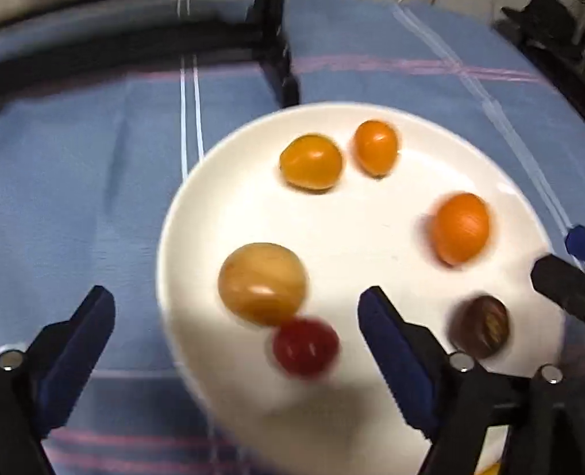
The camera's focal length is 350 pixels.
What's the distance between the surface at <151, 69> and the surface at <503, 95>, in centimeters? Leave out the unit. 40.3
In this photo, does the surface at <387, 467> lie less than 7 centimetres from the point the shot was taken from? No
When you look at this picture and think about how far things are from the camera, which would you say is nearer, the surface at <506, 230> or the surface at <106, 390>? surface at <106, 390>
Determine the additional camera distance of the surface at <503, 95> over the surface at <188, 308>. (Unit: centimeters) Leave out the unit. 17.5
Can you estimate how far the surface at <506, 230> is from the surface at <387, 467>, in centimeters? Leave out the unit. 18.3
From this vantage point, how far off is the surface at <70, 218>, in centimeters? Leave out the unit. 20.5
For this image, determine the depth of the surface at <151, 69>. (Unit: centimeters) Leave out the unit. 31.1
